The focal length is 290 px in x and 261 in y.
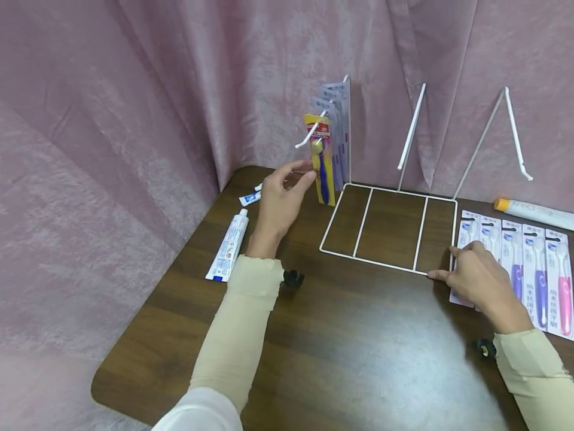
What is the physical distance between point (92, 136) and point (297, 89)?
0.333m

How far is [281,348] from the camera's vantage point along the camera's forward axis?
496 mm

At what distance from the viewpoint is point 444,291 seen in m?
0.497

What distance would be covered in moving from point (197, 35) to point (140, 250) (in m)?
0.404

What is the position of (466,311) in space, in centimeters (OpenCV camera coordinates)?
(31.2, 18.5, 47.0)

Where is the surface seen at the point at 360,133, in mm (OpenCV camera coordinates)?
(147, -181, 561)

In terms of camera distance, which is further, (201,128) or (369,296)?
(201,128)

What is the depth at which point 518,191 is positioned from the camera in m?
0.531

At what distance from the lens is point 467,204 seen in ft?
1.945

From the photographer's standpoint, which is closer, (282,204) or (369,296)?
(282,204)

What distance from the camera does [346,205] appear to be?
0.655 meters

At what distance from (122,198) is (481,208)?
27.17 inches

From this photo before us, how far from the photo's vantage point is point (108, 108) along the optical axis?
448 mm

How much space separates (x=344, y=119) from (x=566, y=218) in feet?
1.647

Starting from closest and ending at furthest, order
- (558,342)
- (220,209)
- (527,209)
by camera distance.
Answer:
(558,342) < (527,209) < (220,209)

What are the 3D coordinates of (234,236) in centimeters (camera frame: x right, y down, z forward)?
(-11.0, 4.9, 62.6)

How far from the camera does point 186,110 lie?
22.99 inches

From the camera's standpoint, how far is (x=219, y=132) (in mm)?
589

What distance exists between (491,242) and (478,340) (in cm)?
21.9

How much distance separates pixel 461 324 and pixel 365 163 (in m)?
0.391

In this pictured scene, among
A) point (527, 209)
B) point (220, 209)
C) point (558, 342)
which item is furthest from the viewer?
point (220, 209)

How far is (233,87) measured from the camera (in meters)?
0.527

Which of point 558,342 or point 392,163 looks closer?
point 558,342
